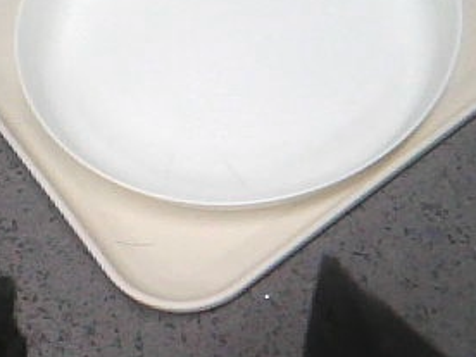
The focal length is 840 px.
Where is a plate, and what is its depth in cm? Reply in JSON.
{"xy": [238, 30], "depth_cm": 36.4}
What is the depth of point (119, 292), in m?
0.31
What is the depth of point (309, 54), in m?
0.35
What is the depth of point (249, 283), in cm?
30.0
